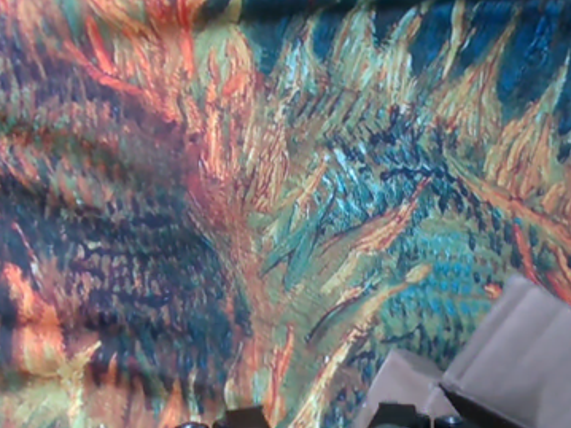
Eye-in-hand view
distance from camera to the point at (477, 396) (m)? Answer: 0.253 m.
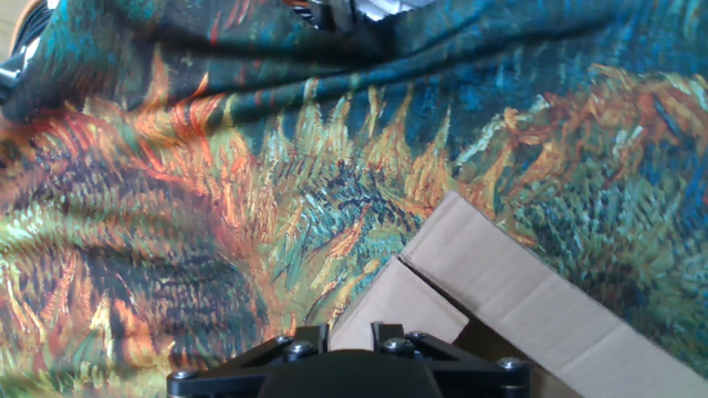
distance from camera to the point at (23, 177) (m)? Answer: 0.467 m.
